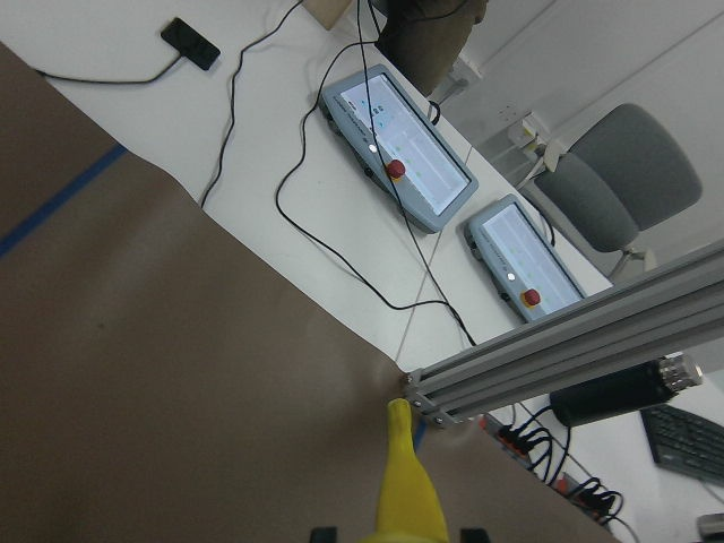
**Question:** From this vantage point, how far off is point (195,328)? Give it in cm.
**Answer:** 46.1

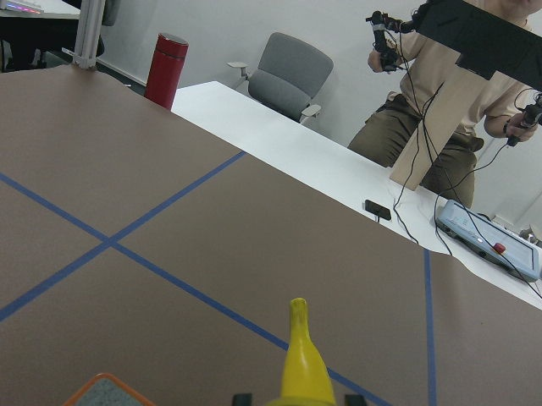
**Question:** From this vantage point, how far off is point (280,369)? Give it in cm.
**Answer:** 40.0

